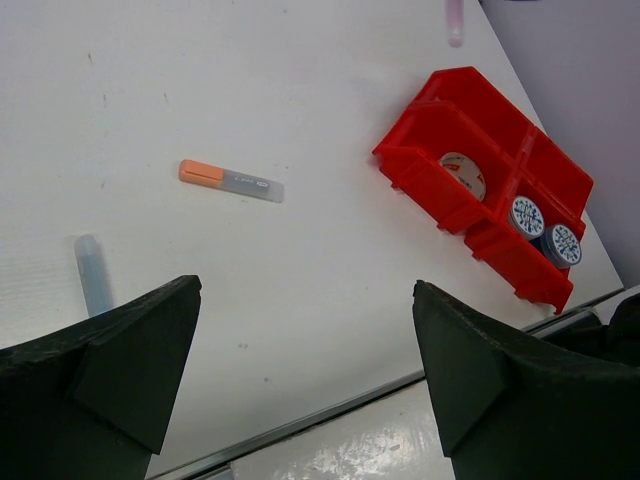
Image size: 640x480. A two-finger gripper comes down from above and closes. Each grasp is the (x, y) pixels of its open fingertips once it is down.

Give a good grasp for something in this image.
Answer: [[229, 198], [231, 166]]

